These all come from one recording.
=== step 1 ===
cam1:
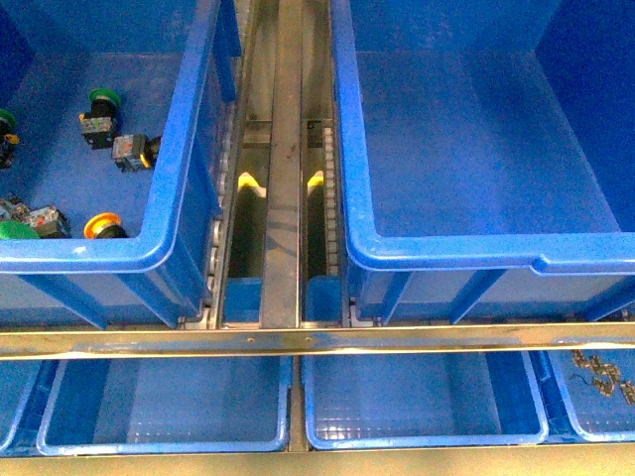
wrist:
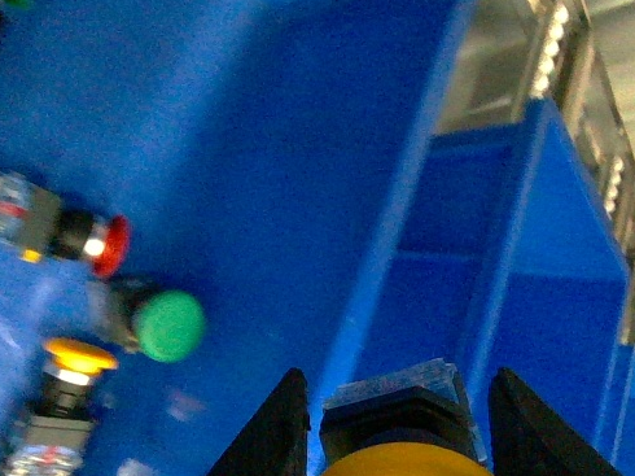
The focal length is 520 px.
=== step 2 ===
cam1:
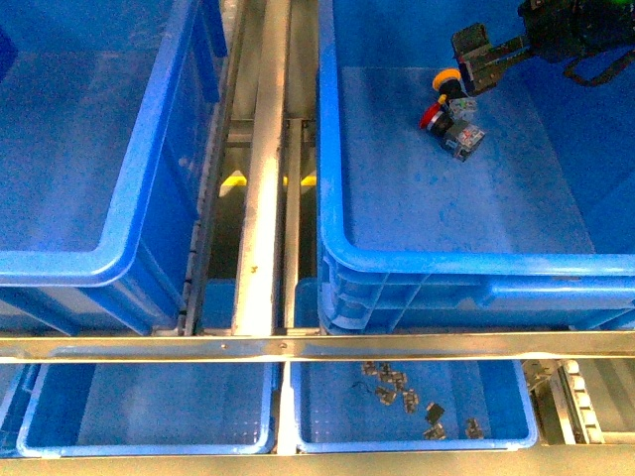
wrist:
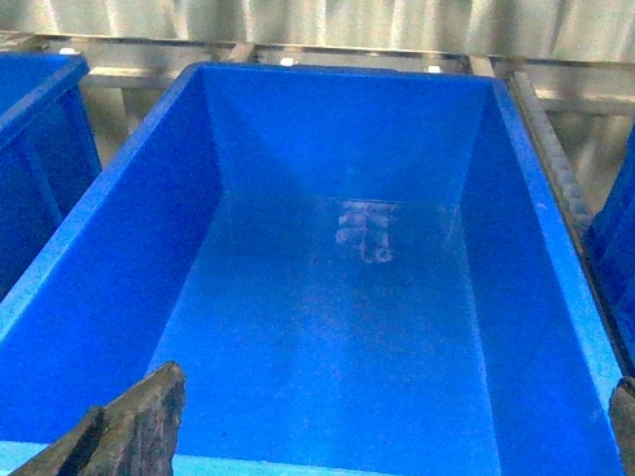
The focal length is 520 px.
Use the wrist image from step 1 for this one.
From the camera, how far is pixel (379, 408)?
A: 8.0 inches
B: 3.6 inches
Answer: B
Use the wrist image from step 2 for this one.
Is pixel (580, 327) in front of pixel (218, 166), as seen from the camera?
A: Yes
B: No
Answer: A
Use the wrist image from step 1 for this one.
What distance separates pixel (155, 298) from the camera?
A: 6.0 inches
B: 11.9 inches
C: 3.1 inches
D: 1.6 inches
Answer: B
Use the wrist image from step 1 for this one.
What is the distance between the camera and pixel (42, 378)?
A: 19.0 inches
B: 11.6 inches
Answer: B
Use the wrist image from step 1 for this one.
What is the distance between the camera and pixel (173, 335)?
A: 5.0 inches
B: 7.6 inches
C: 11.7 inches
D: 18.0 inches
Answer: C
